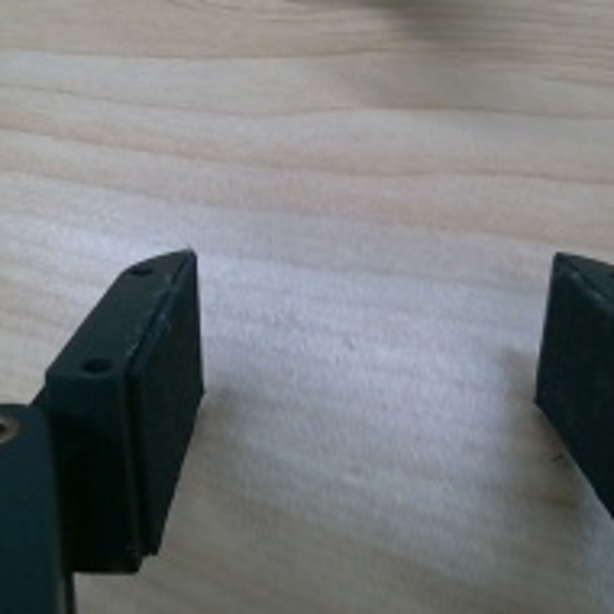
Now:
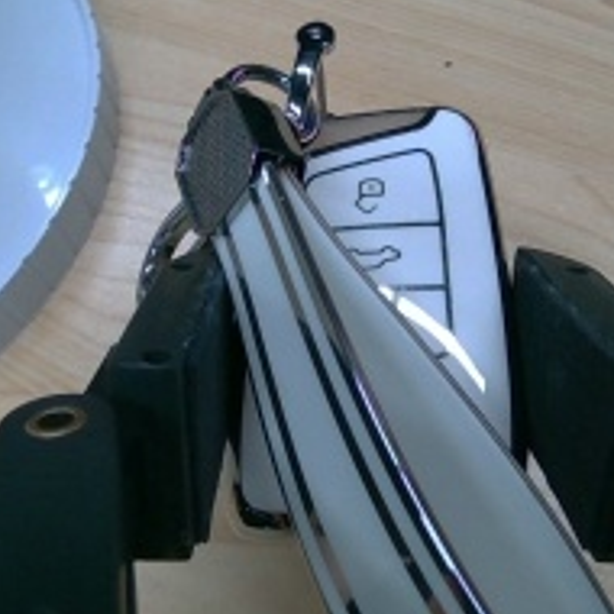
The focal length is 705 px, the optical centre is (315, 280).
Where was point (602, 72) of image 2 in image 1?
out of view
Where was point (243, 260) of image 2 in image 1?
out of view
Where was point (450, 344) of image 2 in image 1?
out of view
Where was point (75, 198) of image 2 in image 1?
out of view
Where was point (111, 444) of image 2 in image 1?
on the gripper
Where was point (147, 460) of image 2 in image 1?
on the gripper
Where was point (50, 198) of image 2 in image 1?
out of view
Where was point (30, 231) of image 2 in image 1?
out of view
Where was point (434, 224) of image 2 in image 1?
out of view
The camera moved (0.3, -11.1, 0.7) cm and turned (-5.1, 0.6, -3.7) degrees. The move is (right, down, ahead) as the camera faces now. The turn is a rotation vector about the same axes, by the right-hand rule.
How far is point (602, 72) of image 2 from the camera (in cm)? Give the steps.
Same point in image 1: out of view, so can't triangulate
Estimated depth ≈ 18.5 cm
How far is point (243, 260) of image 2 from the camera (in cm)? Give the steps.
Same point in image 1: out of view, so can't triangulate
Estimated depth ≈ 9.2 cm
